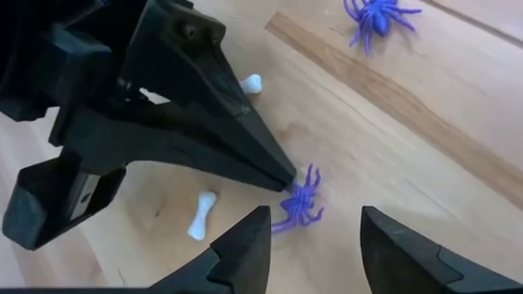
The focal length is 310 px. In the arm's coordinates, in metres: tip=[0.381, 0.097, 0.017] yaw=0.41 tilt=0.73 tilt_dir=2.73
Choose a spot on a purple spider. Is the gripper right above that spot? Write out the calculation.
Purple spider: pixel (299, 204)
Going straight down, the gripper lands at: (344, 223)
Offset right in the picture ≈ -0.021 m
Offset up in the picture ≈ 0.008 m
Picture right, in the arm's axes = (cos(yaw), sin(yaw)) = (cos(0.41), sin(0.41)) = (0.917, 0.399)
Picture up, in the arm's axes = (-sin(yaw), cos(yaw)) = (-0.399, 0.917)
Move = offset right · picture right + offset up · picture up = -0.021 · (0.917, 0.399) + 0.008 · (-0.399, 0.917) = (-0.022, -0.001) m
New position = tip + move = (0.381, 0.097) + (-0.022, -0.001) = (0.359, 0.096) m
Length of the move = √((-0.022)² + (-0.001)²) = 0.022 m
Lined up (within 0.02 m)? 0.022 ≥ 0.02, so no
